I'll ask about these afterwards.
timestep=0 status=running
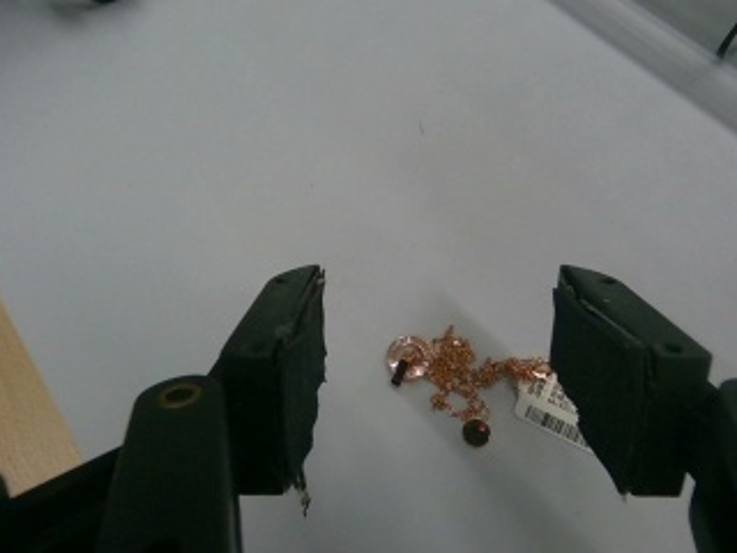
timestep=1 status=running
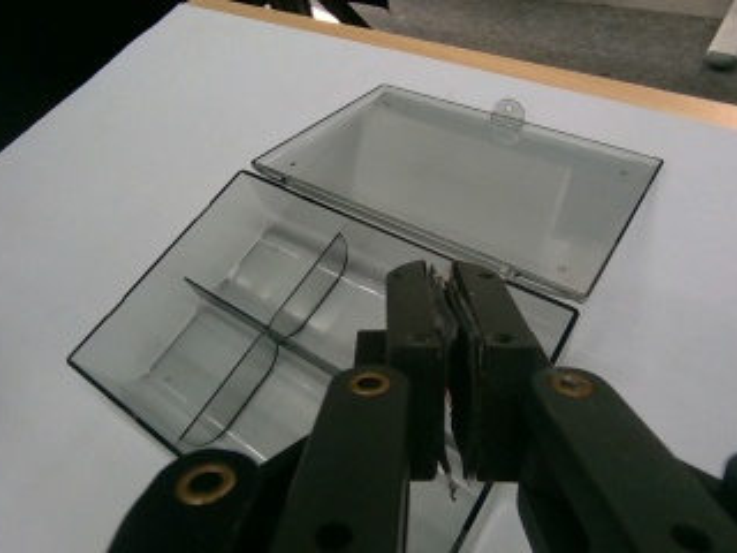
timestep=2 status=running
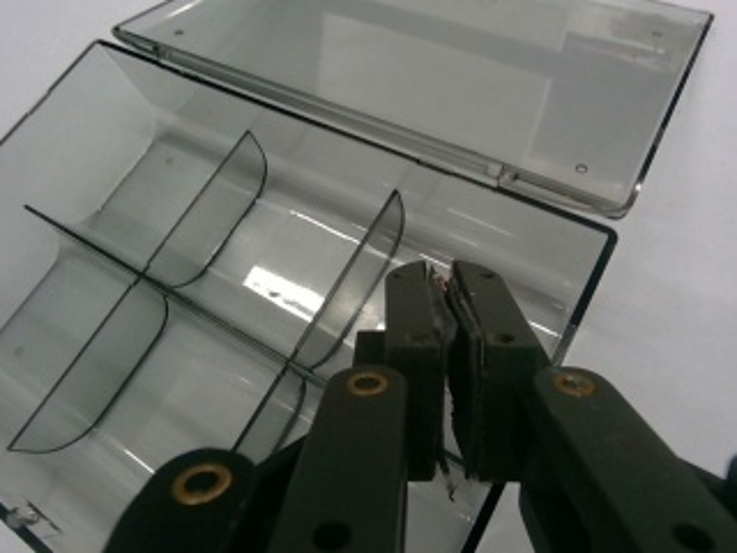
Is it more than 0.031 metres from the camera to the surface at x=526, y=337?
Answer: yes
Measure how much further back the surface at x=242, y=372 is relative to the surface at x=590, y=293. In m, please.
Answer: 0.057 metres
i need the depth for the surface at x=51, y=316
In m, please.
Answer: 0.191 metres
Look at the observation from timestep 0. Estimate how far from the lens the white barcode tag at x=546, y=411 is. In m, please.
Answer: 0.129 metres
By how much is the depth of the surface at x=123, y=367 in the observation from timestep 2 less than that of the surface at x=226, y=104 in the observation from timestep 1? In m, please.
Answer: 0.205 metres
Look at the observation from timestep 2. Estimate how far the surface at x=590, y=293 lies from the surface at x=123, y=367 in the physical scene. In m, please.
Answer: 0.147 metres
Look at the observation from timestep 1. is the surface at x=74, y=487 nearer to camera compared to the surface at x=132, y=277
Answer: yes
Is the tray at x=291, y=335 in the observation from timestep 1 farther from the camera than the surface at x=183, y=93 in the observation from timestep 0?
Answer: yes
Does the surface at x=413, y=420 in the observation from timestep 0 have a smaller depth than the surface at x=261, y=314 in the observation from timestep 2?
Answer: yes
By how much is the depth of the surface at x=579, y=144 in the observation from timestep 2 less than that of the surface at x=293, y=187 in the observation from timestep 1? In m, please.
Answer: 0.083 metres
